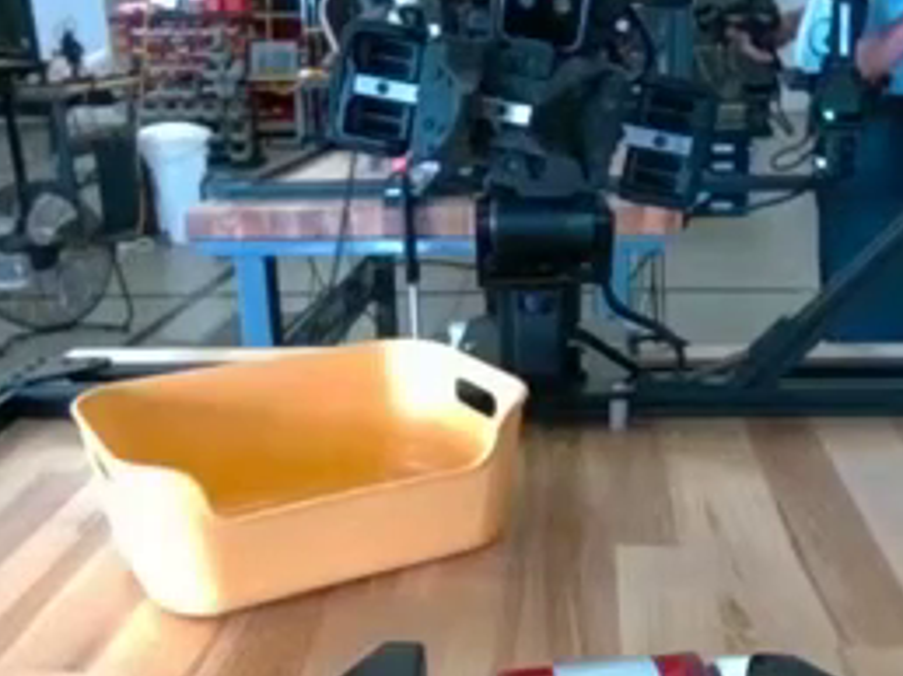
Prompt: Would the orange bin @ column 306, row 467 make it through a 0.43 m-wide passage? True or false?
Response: True

